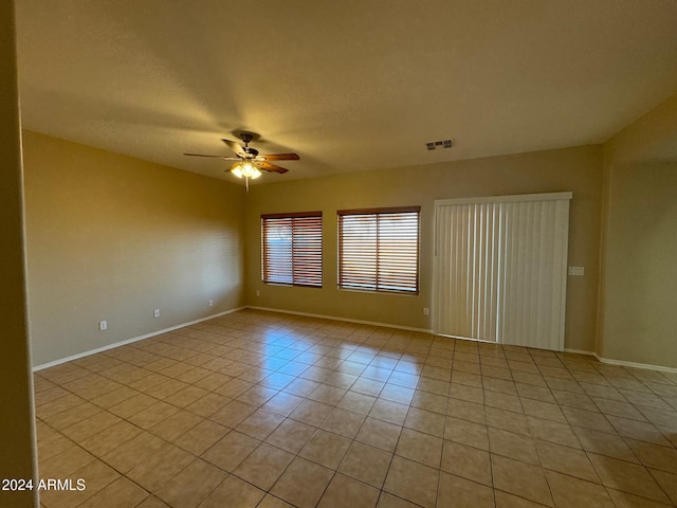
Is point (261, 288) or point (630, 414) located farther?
point (261, 288)

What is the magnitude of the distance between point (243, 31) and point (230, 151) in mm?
2369

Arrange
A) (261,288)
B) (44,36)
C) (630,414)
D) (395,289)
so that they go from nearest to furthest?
(44,36)
(630,414)
(395,289)
(261,288)

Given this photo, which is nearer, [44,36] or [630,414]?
[44,36]

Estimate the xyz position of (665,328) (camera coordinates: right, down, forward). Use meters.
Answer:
(3.87, 0.88, 3.13)

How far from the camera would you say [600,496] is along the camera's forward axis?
162 centimetres

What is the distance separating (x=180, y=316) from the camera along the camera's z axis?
15.6 feet

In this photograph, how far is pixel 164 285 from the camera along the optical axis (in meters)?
4.51

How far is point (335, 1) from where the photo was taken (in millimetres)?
1420

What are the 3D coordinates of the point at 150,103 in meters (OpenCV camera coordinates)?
(-1.73, -1.39, 2.45)

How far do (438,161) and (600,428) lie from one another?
3591 mm

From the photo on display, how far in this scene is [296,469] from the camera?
1815 mm

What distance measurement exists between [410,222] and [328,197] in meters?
1.66

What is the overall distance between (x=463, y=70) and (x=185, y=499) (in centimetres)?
342

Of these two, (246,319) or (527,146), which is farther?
(246,319)

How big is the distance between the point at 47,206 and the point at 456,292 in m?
5.61

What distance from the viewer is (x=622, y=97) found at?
2350mm

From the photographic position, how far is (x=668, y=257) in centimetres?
310

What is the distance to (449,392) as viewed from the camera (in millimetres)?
2727

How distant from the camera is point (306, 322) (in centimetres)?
511

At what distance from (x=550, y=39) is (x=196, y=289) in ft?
18.4

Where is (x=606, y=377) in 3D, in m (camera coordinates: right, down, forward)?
(3.03, 1.39, 3.00)

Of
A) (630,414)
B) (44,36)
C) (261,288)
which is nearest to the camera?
(44,36)
